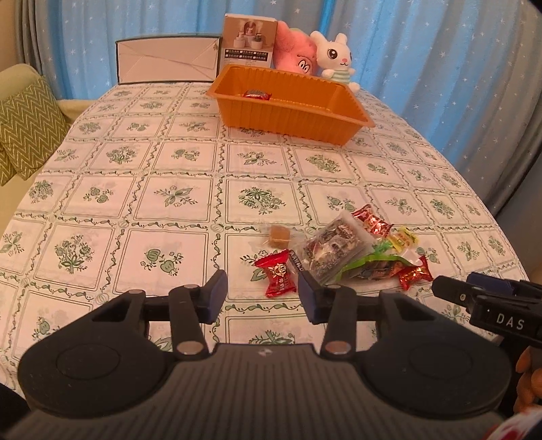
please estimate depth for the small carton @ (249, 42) Roughly 528 mm
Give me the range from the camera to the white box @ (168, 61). Roughly 515 mm
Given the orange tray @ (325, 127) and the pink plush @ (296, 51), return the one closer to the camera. The orange tray
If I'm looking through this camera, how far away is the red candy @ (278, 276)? Roughly 206 mm
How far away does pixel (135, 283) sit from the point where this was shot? Roughly 197 mm
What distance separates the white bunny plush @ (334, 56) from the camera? Roughly 549 mm
